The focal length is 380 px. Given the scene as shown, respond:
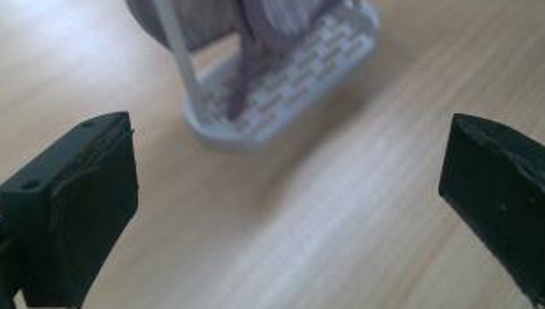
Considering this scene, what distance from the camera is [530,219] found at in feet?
0.242

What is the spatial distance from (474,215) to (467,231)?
0.429ft

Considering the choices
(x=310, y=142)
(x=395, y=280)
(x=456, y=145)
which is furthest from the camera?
(x=310, y=142)

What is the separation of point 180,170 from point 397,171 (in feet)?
0.432

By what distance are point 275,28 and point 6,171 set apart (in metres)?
0.201

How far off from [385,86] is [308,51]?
0.063 m

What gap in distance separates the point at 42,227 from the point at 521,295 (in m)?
0.210

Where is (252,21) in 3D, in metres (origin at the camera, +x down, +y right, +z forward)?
(-0.058, -0.009, 0.164)

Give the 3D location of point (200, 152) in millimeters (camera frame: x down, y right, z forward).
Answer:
(-1, -47, 242)

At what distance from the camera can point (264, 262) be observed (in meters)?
0.203

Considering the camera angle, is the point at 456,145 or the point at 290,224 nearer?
the point at 456,145

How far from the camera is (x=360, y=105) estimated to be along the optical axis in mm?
257

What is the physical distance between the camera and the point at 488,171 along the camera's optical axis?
0.084 m

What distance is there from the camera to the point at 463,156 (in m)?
0.093

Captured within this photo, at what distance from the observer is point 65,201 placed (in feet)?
0.227

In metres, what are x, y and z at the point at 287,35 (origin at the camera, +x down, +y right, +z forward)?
(-0.055, 0.007, 0.173)

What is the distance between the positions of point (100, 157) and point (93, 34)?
0.278 metres

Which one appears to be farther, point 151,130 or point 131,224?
point 151,130

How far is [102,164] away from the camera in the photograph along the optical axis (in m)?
0.082

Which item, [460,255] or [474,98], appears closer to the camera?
[460,255]

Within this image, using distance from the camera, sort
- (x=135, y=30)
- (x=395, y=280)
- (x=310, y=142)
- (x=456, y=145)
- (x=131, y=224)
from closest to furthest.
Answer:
(x=456, y=145), (x=395, y=280), (x=131, y=224), (x=310, y=142), (x=135, y=30)

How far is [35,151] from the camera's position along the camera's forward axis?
250mm

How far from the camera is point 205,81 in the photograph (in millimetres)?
263
